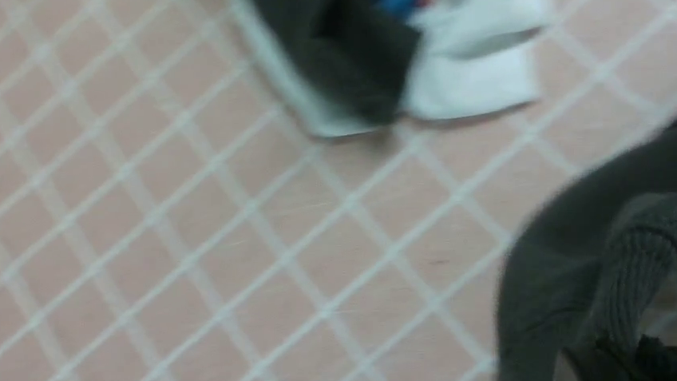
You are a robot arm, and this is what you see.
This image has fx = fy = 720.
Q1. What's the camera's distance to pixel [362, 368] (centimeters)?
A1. From the lens, pixel [362, 368] is about 38.1 cm away.

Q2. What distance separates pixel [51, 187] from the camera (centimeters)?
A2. The distance from the camera to pixel [51, 187] is 47.4 cm.

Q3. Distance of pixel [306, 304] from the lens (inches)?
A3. Along the camera's viewing axis, pixel [306, 304] is 15.8 in out.

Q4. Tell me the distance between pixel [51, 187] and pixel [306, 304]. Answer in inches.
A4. From pixel [51, 187] to pixel [306, 304] it is 7.7 in.

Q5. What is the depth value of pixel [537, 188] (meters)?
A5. Seen from the camera, pixel [537, 188] lies at a depth of 0.381 m.

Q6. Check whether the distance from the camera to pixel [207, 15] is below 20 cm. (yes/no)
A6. No.

